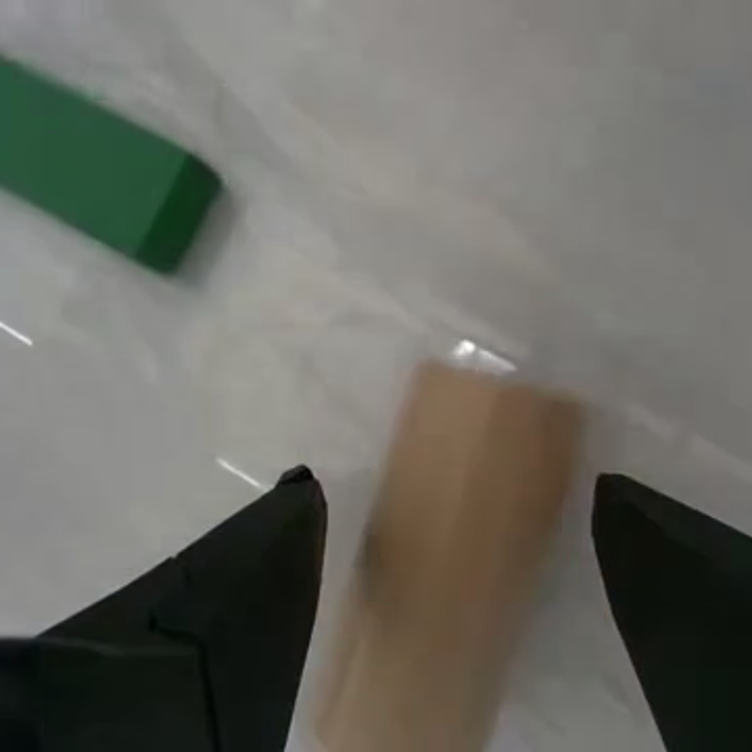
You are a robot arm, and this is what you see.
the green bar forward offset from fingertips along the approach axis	5.4 centimeters
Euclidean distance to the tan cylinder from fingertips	1.4 centimeters
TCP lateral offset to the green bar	8.5 centimeters left
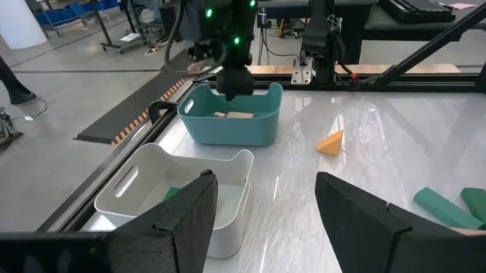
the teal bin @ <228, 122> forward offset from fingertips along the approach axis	36.3 centimeters
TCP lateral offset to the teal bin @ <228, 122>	4.3 centimeters left
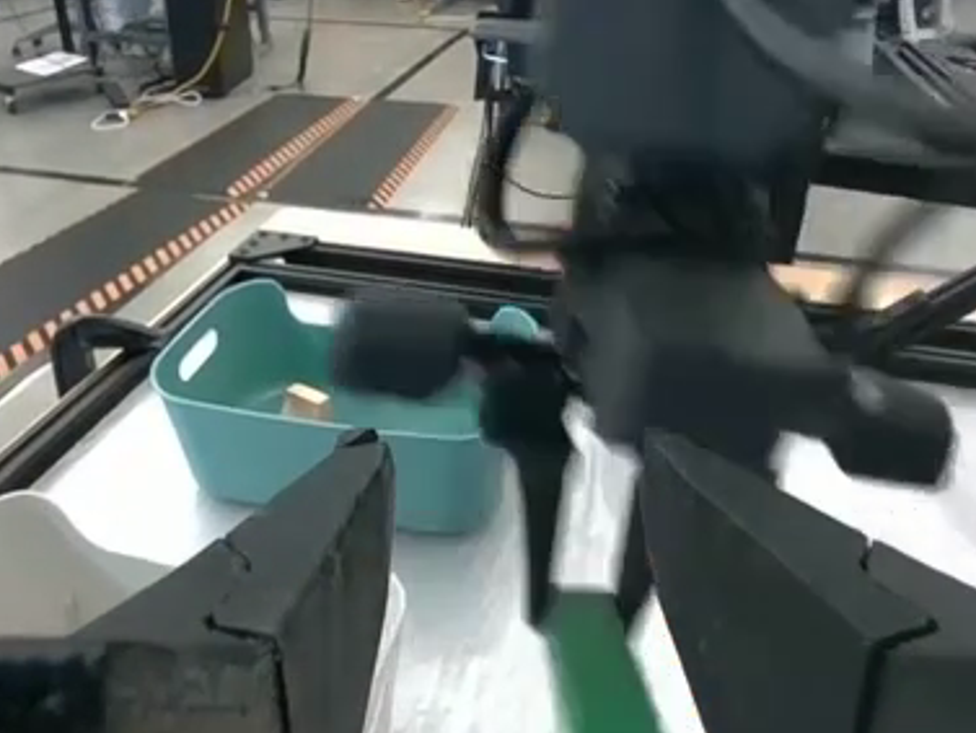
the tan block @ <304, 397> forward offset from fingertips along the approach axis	39.6 centimeters
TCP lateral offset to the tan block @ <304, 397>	10.3 centimeters left
